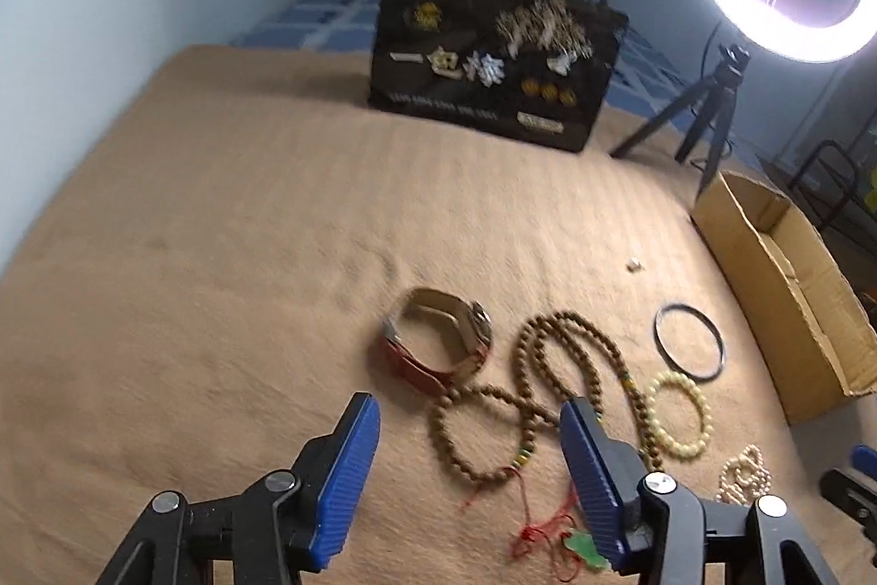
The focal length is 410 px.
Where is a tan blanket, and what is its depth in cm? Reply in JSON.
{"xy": [186, 317], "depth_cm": 20.2}
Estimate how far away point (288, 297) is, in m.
0.228
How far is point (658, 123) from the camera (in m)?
0.389
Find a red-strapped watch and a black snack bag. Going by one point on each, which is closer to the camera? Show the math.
Red-strapped watch: pixel (473, 323), depth ≈ 22.7 cm
Black snack bag: pixel (473, 50), depth ≈ 33.8 cm
Depths: 22.7 < 33.8
Closer to the camera: red-strapped watch
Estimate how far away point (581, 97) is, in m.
0.361
